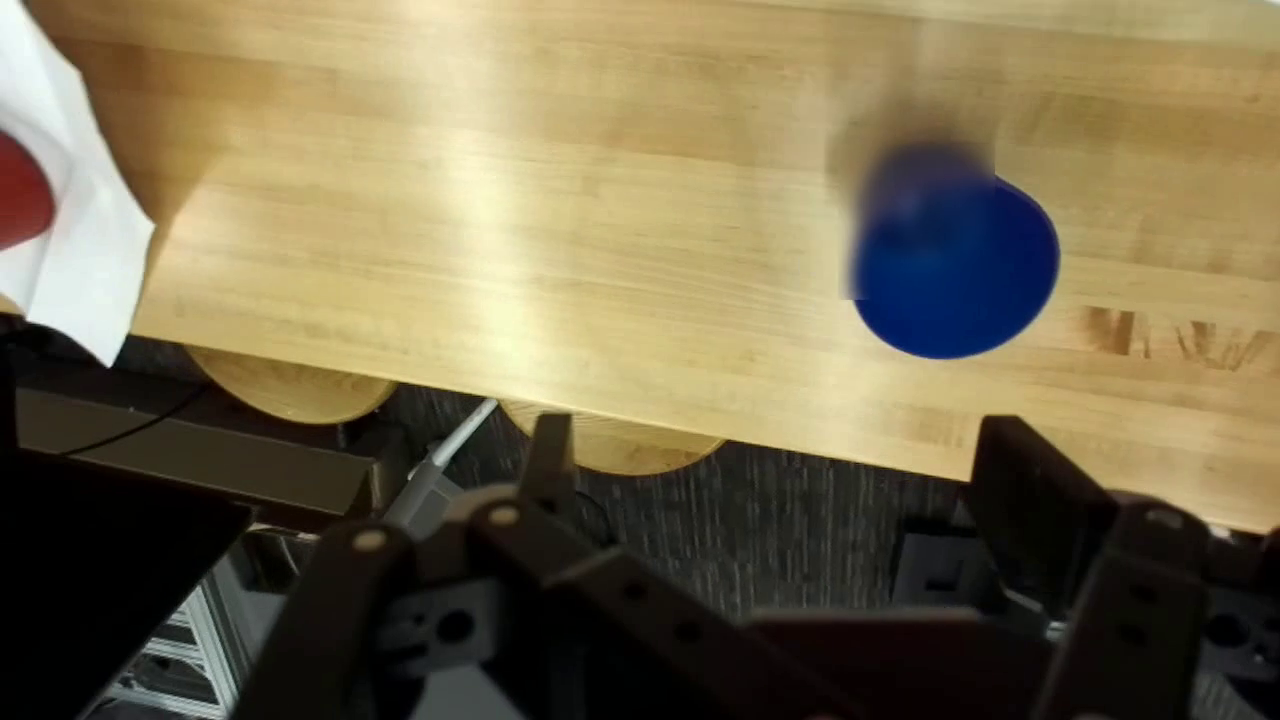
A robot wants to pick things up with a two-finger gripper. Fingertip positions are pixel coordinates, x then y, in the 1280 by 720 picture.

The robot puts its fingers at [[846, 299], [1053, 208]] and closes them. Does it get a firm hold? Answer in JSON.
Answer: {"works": true}

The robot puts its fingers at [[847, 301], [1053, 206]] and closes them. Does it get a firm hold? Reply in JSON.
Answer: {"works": true}

